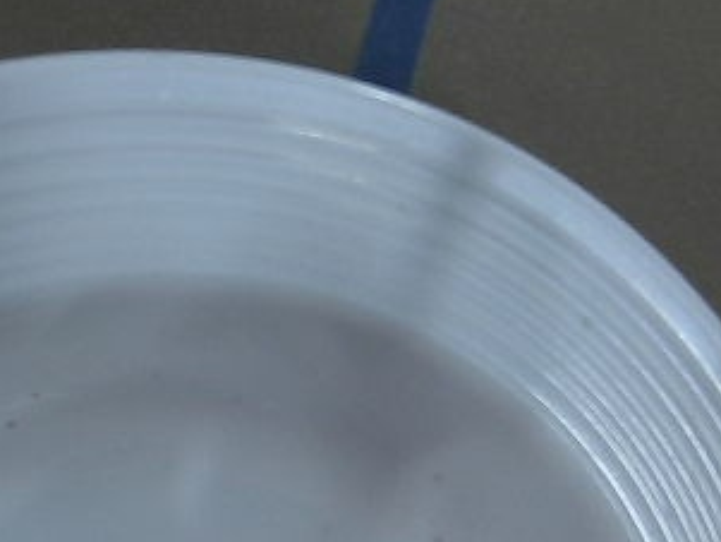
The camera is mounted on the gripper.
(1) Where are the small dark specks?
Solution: Most of them are on the flat inner part of the pale round dish.
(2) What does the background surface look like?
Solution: It is a plain, dark grey-brown surface with a blue strip on it.
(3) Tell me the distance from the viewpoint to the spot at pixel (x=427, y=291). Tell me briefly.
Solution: 15.9 cm from the camera.
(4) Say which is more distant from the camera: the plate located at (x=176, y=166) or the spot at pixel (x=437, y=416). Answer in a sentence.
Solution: The spot at pixel (x=437, y=416) sits farther back.
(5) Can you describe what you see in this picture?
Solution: This is a slightly blurry close-up of part of a pale, round plate or shallow bowl with fine rings around its sloping inner side. It rests on a plain, dark grey-brown surface, and a strip of blue shows beyond the rim. A few small dark specks are visible on the dish.
